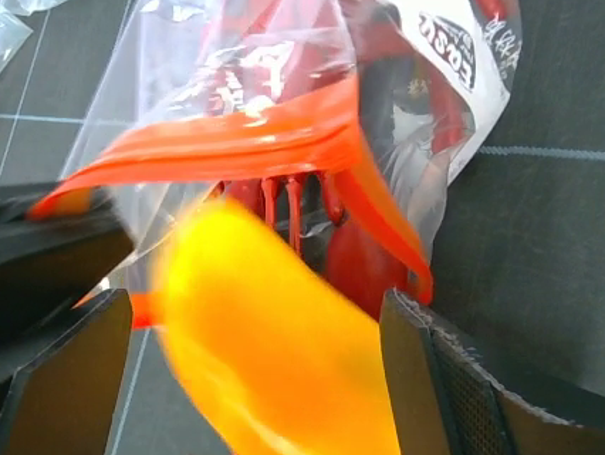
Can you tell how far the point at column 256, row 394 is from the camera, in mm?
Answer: Approx. 155mm.
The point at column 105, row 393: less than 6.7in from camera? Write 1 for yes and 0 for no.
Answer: 1
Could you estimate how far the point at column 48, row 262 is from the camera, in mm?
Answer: Approx. 103mm.
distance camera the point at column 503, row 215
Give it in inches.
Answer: Approx. 8in.
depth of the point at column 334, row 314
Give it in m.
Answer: Approx. 0.16m.
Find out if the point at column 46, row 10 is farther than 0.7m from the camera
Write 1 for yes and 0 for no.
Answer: 0
